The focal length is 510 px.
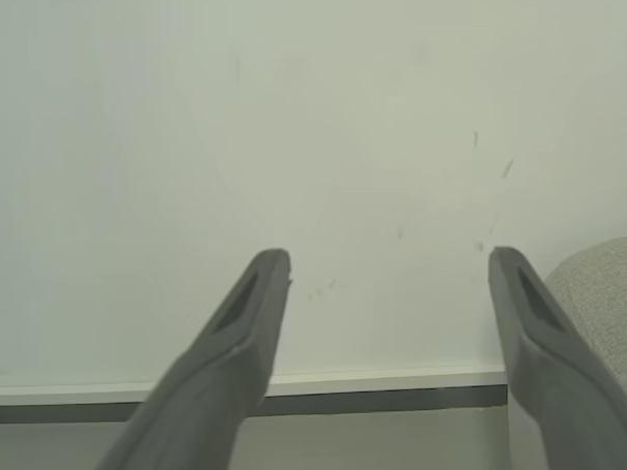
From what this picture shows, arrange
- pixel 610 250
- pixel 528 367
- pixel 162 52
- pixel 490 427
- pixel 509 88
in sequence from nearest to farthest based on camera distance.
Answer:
1. pixel 528 367
2. pixel 610 250
3. pixel 509 88
4. pixel 162 52
5. pixel 490 427

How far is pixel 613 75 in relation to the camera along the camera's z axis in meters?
0.434

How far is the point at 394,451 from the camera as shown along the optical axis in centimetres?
62.1

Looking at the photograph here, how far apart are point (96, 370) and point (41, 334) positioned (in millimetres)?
83

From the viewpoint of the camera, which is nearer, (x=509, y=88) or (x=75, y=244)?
(x=509, y=88)

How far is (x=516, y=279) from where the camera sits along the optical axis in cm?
9.3

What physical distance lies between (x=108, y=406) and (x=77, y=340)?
0.121m

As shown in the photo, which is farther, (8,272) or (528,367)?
(8,272)

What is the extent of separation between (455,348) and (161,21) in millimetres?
479

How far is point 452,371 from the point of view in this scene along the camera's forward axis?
0.620 metres

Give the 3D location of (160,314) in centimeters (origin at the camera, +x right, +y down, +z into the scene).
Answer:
(-18.8, 10.0, 67.1)

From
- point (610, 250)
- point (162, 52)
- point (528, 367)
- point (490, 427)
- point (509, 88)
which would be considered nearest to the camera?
point (528, 367)

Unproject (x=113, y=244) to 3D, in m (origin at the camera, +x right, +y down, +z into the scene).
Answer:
(-0.229, 0.011, 0.635)

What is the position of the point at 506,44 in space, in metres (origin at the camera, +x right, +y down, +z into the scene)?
(0.179, -0.178, 0.446)

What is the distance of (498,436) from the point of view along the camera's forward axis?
1.948 feet

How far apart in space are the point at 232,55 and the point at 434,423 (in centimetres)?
50.0

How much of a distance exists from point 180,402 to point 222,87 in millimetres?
481

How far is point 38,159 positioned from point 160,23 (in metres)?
0.214

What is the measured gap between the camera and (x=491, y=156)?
0.493 m

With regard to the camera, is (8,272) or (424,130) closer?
(424,130)

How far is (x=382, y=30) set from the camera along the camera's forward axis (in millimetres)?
466

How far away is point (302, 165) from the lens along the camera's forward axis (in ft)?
1.779

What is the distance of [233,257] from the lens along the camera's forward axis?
0.610 metres
